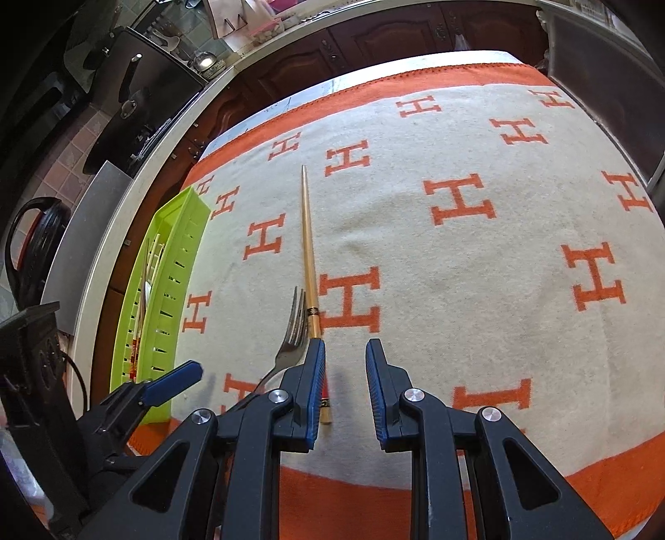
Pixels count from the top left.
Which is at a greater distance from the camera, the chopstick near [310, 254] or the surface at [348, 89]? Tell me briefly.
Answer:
My answer is the surface at [348, 89].
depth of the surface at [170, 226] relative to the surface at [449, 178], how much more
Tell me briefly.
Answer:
16.5 centimeters more distance.
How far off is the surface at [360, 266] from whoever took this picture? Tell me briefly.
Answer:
The camera is 17.8 centimeters from the surface at [360, 266].
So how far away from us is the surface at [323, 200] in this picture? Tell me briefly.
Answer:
The camera is 22.0 centimeters from the surface at [323, 200].
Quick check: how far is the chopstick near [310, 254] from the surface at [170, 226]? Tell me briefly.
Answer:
Roughly 30.3 centimeters.
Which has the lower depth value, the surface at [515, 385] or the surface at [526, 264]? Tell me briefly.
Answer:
The surface at [515, 385] is closer to the camera.
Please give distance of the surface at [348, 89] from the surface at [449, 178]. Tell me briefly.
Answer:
It's about 25.6 centimeters.
